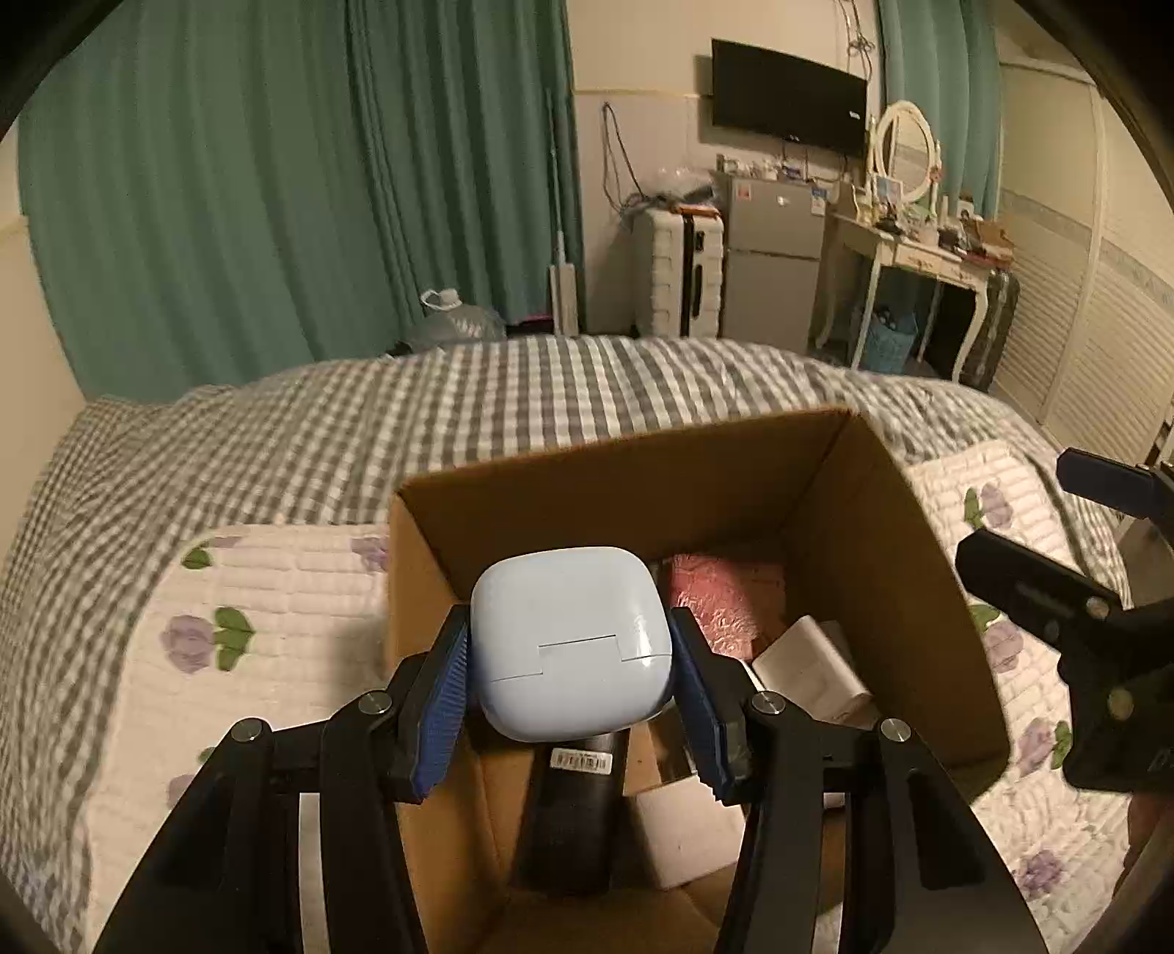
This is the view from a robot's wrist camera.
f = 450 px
toward the white charger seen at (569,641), the camera-relative depth direction for the cardboard box seen at (813,481): closer
The vertical direction in the picture that takes the cardboard box seen at (813,481) to the white charger is down.
Horizontal move in the image needed to bring the cardboard box seen at (813,481) to the white charger: left.
